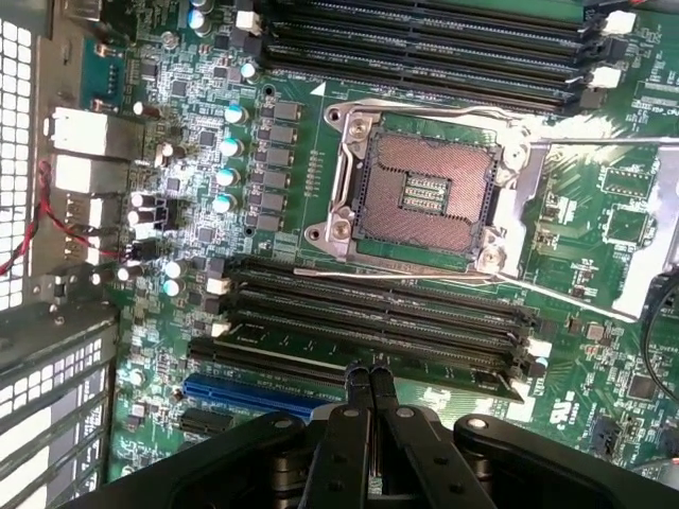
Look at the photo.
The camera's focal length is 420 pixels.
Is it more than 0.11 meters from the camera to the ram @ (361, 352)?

yes

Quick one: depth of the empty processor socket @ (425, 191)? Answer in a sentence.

The camera is separated from the empty processor socket @ (425, 191) by 0.192 meters.

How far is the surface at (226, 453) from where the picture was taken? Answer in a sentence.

Looking through the camera, the surface at (226, 453) is about 0.086 meters away.

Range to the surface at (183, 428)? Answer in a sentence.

The camera depth at the surface at (183, 428) is 0.215 meters.

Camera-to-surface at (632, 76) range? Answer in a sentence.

The surface at (632, 76) lies at roughly 0.175 meters from the camera.

